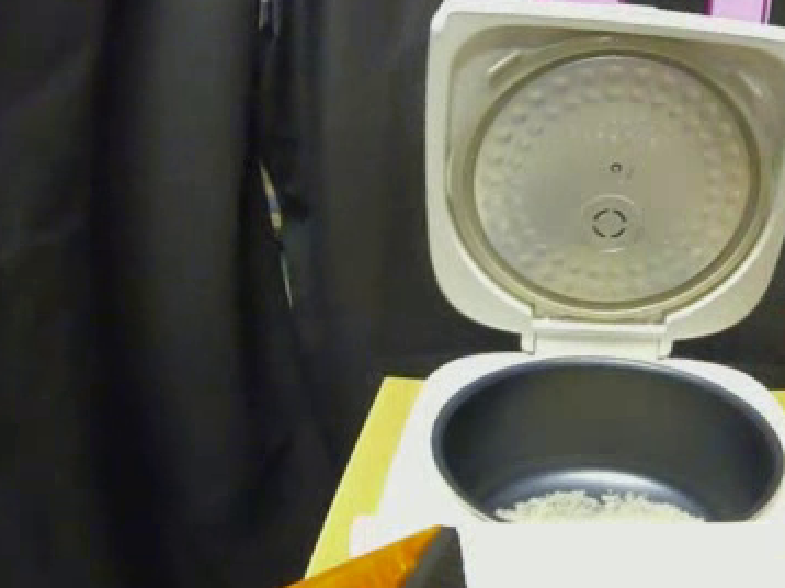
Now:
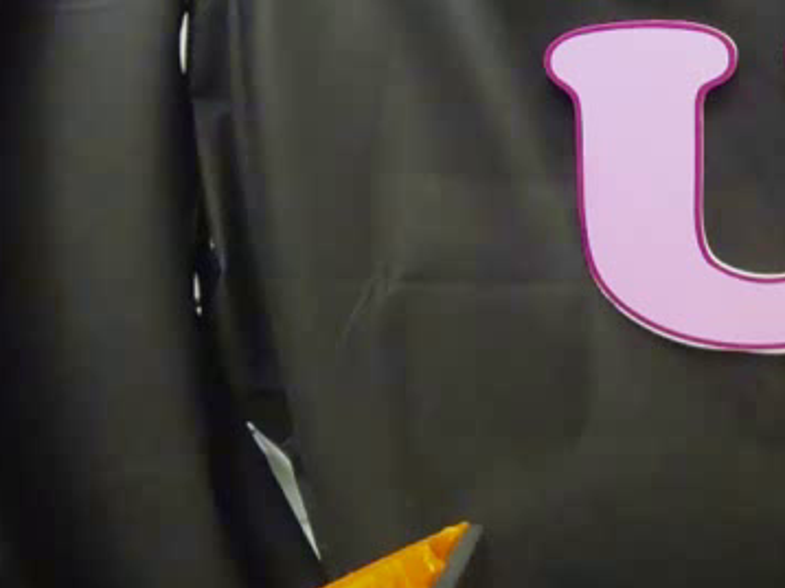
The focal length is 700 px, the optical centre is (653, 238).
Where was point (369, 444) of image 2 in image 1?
[361, 180]
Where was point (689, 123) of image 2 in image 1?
out of view
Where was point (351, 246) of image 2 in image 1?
[375, 30]
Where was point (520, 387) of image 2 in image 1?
hidden
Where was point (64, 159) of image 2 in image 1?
out of view
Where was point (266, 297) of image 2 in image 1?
[304, 63]
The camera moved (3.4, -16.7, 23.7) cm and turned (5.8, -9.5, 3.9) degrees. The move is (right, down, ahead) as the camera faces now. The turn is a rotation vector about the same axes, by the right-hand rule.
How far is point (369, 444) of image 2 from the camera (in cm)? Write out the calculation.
In image 1: (361, 180)
Lens distortion: too large to triangulate
Depth ≈ 50.7 cm
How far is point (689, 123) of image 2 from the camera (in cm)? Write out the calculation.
In image 1: out of view, so can't triangulate
Depth ≈ 49.9 cm
